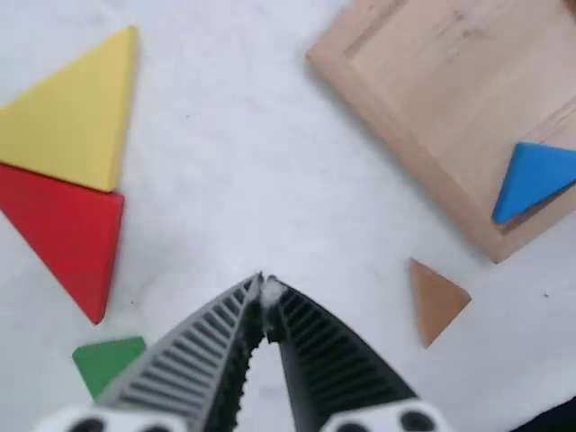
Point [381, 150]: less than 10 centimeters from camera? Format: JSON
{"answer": false}
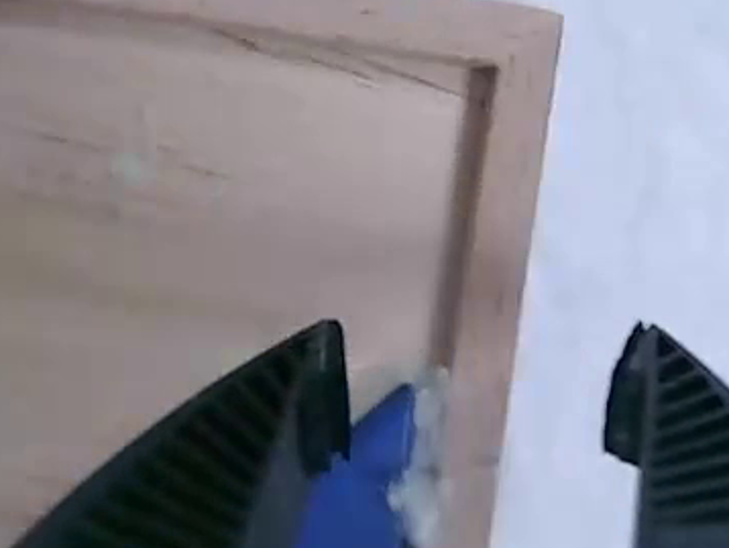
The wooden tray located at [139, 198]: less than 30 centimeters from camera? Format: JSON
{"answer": true}
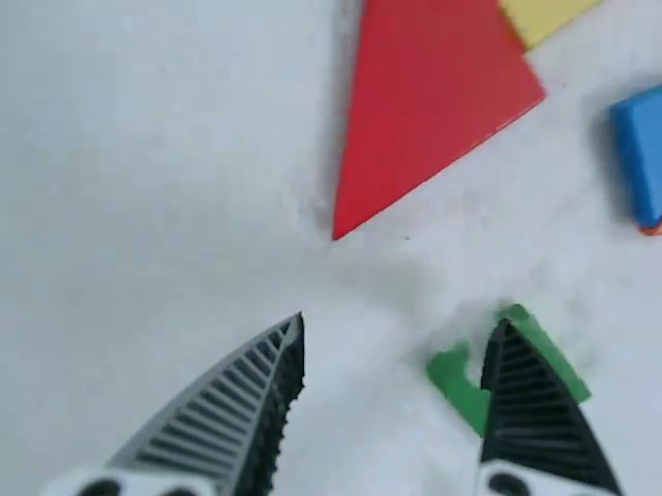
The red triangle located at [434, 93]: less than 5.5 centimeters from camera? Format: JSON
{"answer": false}
